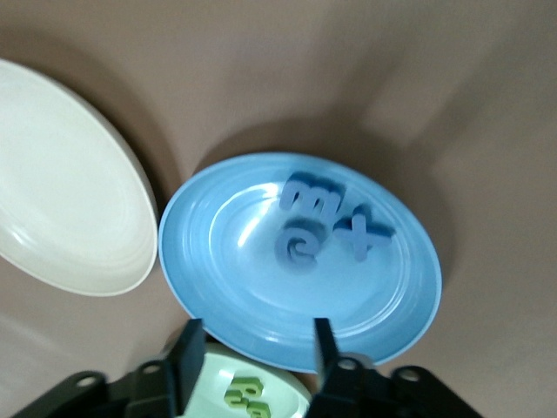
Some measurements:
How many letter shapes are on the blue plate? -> Three letter shapes
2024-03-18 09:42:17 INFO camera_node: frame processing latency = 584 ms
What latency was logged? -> 584 ms
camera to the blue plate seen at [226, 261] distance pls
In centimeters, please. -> 26.7 cm.
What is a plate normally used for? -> It is normally used for serving and eating food.
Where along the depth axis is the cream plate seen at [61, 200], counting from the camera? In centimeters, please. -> 28.3 cm.
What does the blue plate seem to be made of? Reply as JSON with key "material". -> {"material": "plastic"}
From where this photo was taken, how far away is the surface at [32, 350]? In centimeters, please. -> 46.4 cm.
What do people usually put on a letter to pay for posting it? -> A postage stamp
